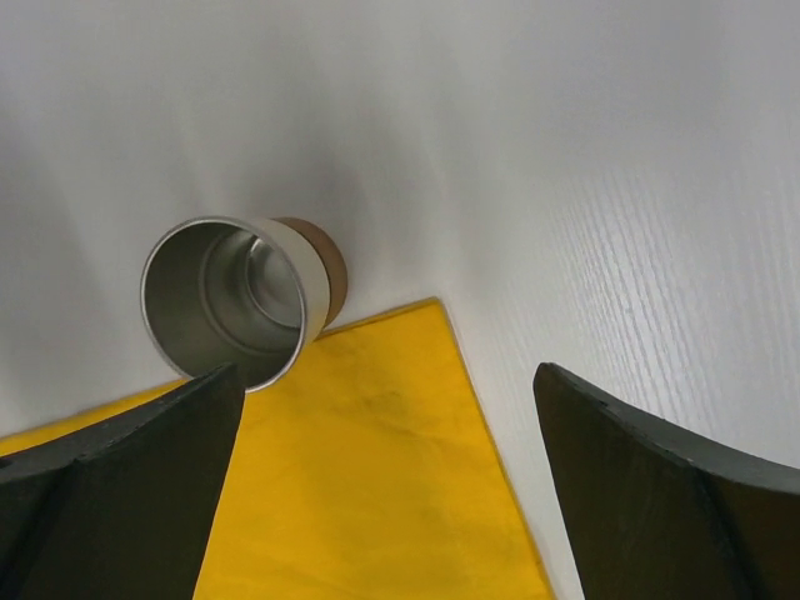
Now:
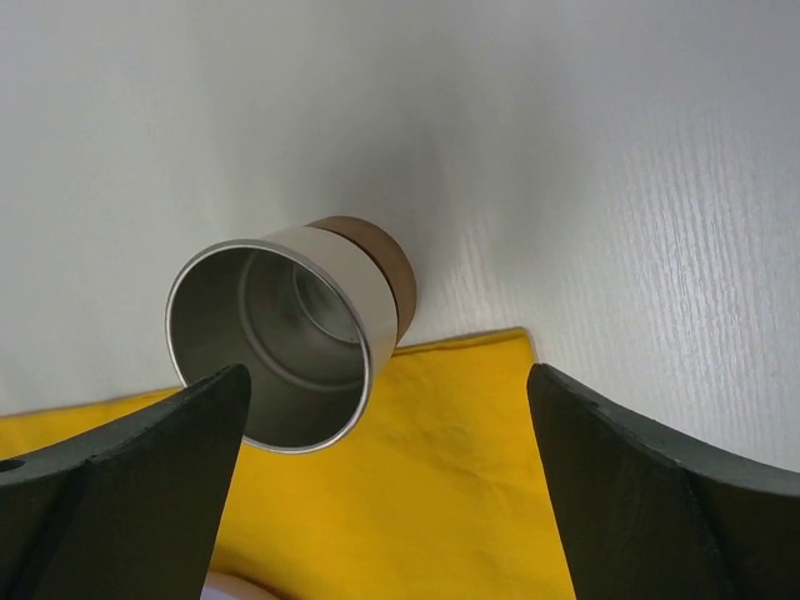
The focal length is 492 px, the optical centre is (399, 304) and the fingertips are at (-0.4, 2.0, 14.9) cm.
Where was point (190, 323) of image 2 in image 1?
[161, 293]
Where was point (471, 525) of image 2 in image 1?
[414, 482]
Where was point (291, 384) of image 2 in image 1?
[236, 349]
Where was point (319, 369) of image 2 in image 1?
[257, 340]
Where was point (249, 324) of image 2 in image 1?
[206, 299]
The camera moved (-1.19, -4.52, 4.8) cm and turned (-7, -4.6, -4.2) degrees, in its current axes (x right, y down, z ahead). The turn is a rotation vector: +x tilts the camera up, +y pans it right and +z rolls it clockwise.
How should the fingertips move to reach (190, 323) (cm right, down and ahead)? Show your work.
Match in image 1: (161, 293)
Lens distortion: small
With the camera's turn undone = (161, 293) rotated by (7, 4.6, 4.2) degrees = (209, 218)
Parallax in y = 218 − 323 = -105 px
Pixels from centre = 218 − 304 = -86 px
Depth = (focal length × move down − pixels from centre × move ahead) ÷ parallax = (492 × (-4.52) − (-86) × 4.8) ÷ (-105) = (-2223.84 − (-412.8)) ÷ (-105) = -1811.04 ÷ (-105) = 17.2 cm
Right of the camera = (x − centre x) × depth ÷ focal length = (190 − 399) × 17.2 ÷ 492 = -7.3 cm
Down from the camera = (y − centre y) × depth ÷ focal length = (323 − 304) × 17.2 ÷ 492 = 0.7 cm
Offset = (right, down, depth) − fingertips = (-7.3, 0.7, 17.2) − (-0.4, 2.0, 14.9) = (-6.9, -1.3, 2.3) cm
Would the fingertips close on that exact spot? no
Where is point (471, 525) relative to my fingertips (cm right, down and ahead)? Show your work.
Match in image 1: (414, 482)
Lens distortion: small
With the camera's turn undone = (414, 482) rotated by (7, 4.6, 4.2) degrees = (442, 419)
Parallax in y = 419 − 525 = -106 px
Pixels from centre = 419 − 304 = 115 px
Depth = (focal length × move down − pixels from centre × move ahead) ÷ parallax = (492 × (-4.52) − 115 × 4.8) ÷ (-106) = (-2223.84 − 552) ÷ (-106) = -2775.84 ÷ (-106) = 26.2 cm
Right of the camera ≈ 3.9 cm
Down from the camera ≈ 11.9 cm
Offset = (right, down, depth) − fingertips = (3.9, 11.9, 26.2) − (-0.4, 2.0, 14.9) = (4.3, 9.9, 11.3) cm
Would the fingertips close on that exact spot? no
